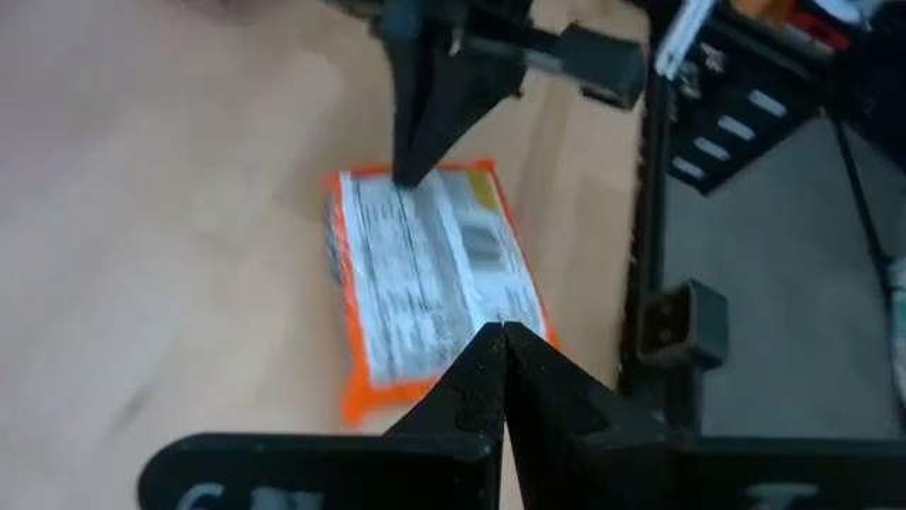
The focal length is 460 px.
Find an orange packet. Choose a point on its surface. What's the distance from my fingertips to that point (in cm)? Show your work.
Where the fingertips would meet: at (499, 340), depth: about 11.0 cm
Orange packet: at (425, 284), depth: about 24.6 cm
Ahead = object depth - fingertip depth = 24.6 - 11.0 = 13.6 cm
Right of the fingertips: about -2.7 cm
Down from the fingertips: about -0.6 cm
Straight-line distance = sqrt(ahead^2 + right^2 + down^2) = sqrt(13.6^2 + (-2.7)^2 + (-0.6)^2) = 13.9 cm
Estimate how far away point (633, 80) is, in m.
0.188
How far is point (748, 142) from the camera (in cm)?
62.3
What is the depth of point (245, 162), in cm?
27.8
